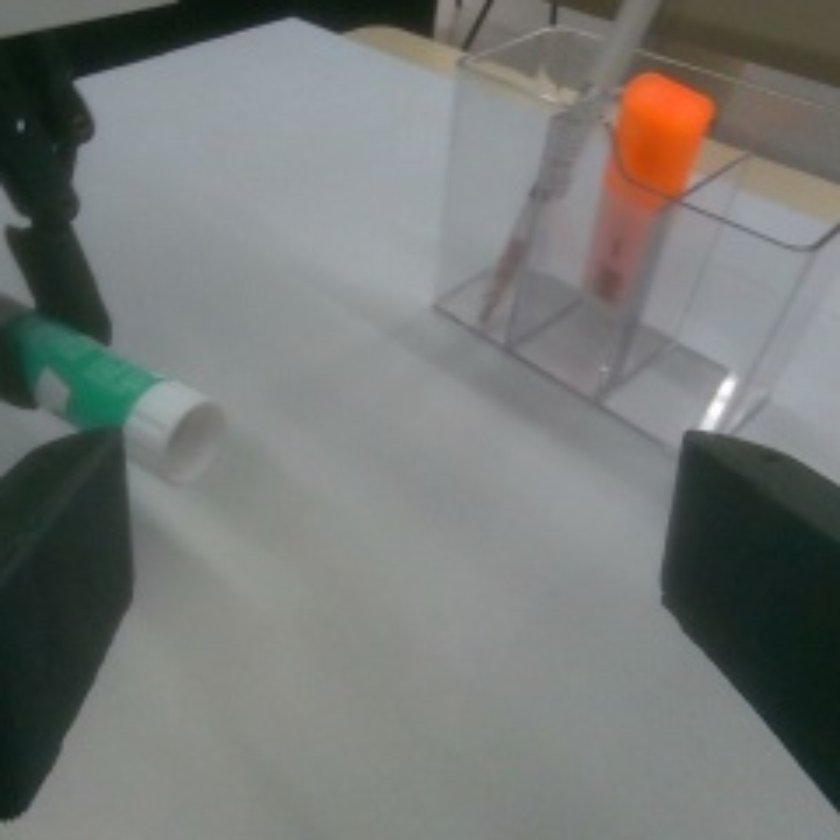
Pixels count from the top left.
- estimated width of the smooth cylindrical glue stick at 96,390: 0.022 metres
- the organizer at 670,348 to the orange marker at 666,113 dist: 0.074 metres
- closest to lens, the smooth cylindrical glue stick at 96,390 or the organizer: the smooth cylindrical glue stick
